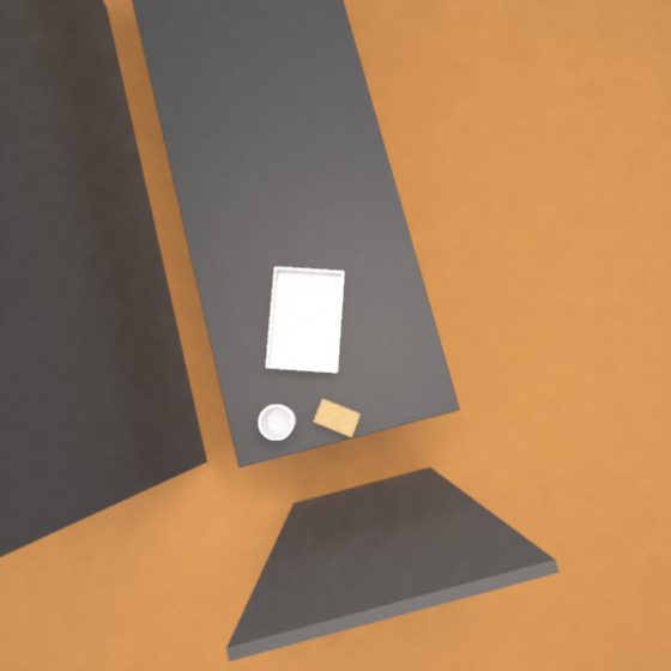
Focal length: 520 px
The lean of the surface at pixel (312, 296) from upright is 90 degrees.
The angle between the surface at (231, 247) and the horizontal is 0 degrees.
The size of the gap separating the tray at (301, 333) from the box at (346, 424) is 0.059 m.
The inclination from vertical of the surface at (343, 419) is 90 degrees.
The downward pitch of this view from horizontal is 83 degrees.
